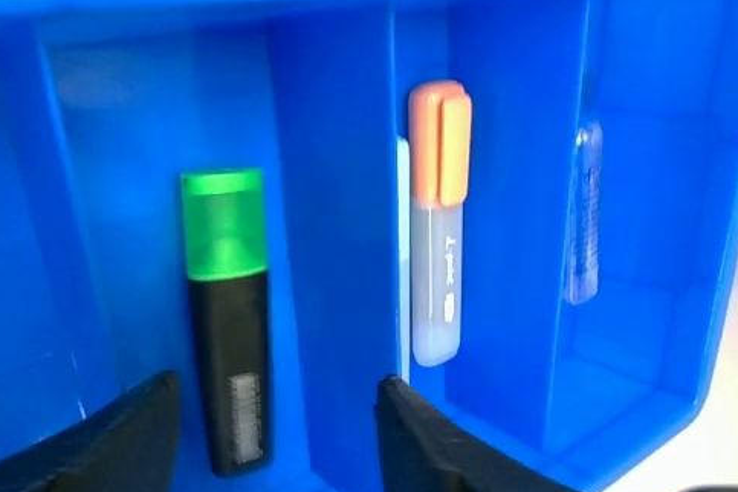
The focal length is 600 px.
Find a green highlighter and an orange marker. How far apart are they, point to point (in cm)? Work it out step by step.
Green highlighter: at (226, 318), depth ~ 19.3 cm
Orange marker: at (439, 225), depth ~ 23.8 cm
Difference in the image plane ~ 8.7 cm
Depth difference = 23.8 - 19.3 = 4.5 cm
Distance = sqrt(difference in the image plane**2 + depth difference**2) = sqrt(8.7**2 + 4.5**2) = 9.8 cm
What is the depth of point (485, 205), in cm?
23.8
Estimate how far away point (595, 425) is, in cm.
26.8
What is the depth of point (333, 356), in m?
0.213
